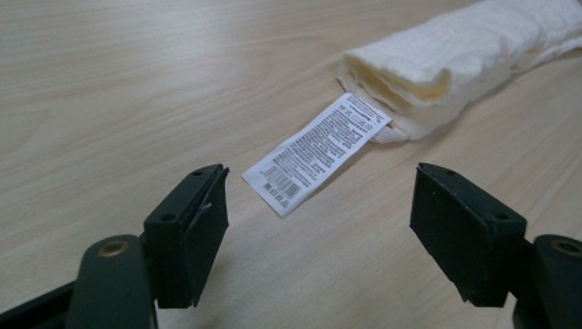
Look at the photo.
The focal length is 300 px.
The spot at pixel 541,34 or the spot at pixel 88,169, farther from camera?
The spot at pixel 541,34.
Work out how far the spot at pixel 47,173 is from the camera's viewpoint. Round it. Write numbers in words.
Thirteen centimetres.
If you measured from the camera, would the spot at pixel 47,78 or the spot at pixel 479,111 be closer?
The spot at pixel 47,78.
Has the spot at pixel 371,40 got more than 50 centimetres of space between it and the camera? Write 1 for yes and 0 for no.
0
Judging from the image, how far is the spot at pixel 371,40 from the spot at pixel 223,311? Round it. Write numbers in words.
Twenty-one centimetres.
